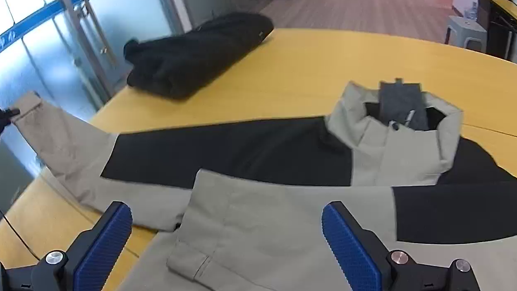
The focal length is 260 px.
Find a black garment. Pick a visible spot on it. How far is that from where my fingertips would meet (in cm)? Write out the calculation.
Where the fingertips would meet: at (227, 201), depth ≈ 12.9 cm
Black garment: at (173, 67), depth ≈ 59.1 cm
Ahead = object depth - fingertip depth = 59.1 - 12.9 = 46.2 cm
Right of the fingertips ≈ -12.8 cm
Down from the fingertips ≈ -19.1 cm
Total distance = √(ahead² + right² + down²) = √(46.2² + (-12.8)² + (-19.1)²) = 51.6 cm
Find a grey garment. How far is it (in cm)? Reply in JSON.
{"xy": [388, 157], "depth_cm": 32.5}
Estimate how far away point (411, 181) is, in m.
0.284
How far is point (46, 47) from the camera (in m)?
1.348
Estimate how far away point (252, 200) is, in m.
0.327
